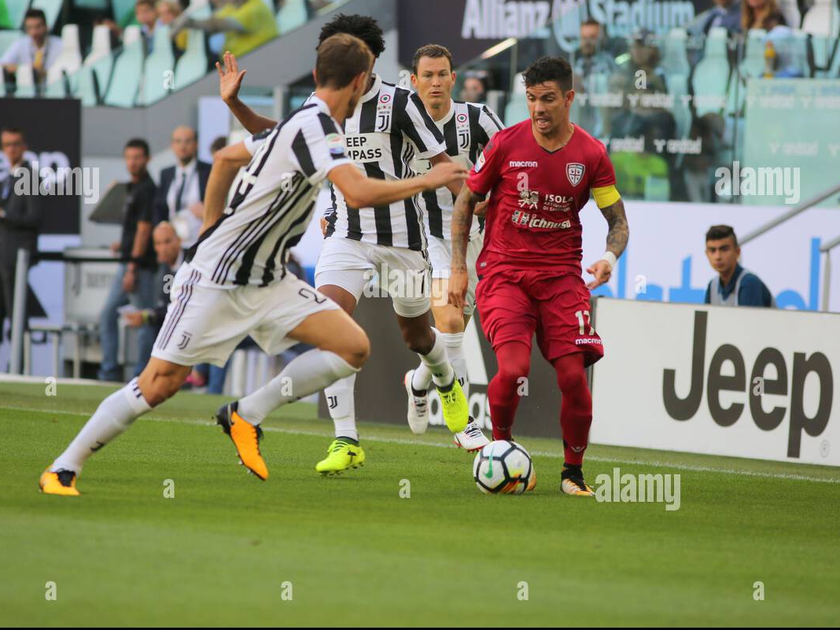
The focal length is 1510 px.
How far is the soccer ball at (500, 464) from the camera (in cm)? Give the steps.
Opposite edges: (472, 468), (534, 468)
Actual span ≈ 32.9 cm
Span in the image = 534 − 472 = 62 px
Depth = focal length × actual span / span in the image = 1510 × 32.9 / 62 = 801.3 cm
